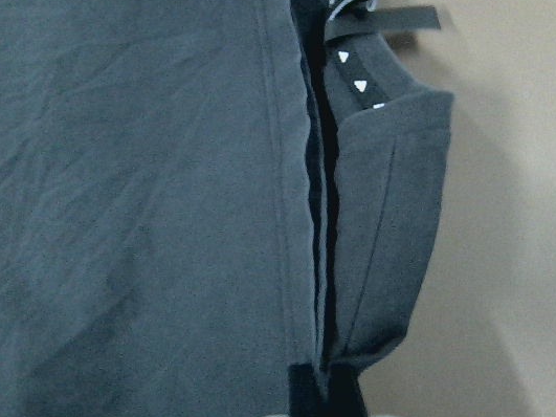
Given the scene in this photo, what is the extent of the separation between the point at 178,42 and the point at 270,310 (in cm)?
15.2

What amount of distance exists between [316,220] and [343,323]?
43 millimetres

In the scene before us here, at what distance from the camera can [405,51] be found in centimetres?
24.5

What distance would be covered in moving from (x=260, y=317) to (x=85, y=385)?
84 millimetres

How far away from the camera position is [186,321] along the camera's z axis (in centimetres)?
21.0

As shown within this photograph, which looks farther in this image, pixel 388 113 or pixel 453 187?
pixel 453 187

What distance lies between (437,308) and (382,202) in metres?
0.063

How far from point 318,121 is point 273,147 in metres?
0.027

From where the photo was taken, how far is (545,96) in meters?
0.213

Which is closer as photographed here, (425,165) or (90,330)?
(425,165)

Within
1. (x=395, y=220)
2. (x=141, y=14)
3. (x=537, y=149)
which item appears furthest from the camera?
(x=141, y=14)

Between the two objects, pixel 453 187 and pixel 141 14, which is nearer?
pixel 453 187

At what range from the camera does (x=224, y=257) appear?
0.214 m

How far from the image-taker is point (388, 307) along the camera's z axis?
0.540ft

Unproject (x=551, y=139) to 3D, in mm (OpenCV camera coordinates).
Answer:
(118, -30, 208)

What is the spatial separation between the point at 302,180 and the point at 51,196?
0.439 ft

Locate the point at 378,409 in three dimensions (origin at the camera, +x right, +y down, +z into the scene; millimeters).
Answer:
(41, 82, 195)

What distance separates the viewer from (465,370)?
192 mm

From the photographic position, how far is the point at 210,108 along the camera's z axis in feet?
0.796

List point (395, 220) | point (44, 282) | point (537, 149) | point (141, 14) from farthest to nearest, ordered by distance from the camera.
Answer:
point (141, 14), point (44, 282), point (537, 149), point (395, 220)

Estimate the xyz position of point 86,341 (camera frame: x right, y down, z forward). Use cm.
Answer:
(-8.6, 5.9, 21.6)

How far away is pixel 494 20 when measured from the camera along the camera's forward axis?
232 mm

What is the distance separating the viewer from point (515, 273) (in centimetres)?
20.1
